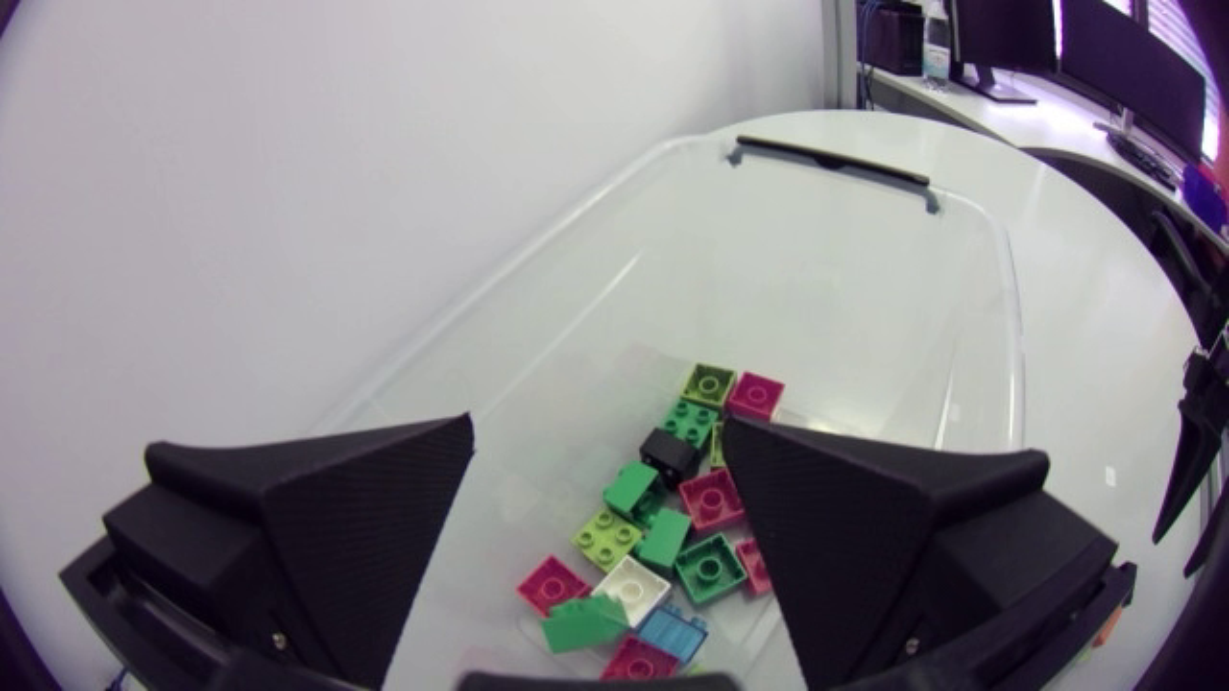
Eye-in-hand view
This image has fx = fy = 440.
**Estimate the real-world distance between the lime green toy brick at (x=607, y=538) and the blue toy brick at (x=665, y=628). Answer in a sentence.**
The actual distance between the lime green toy brick at (x=607, y=538) and the blue toy brick at (x=665, y=628) is close to 6.6 centimeters.

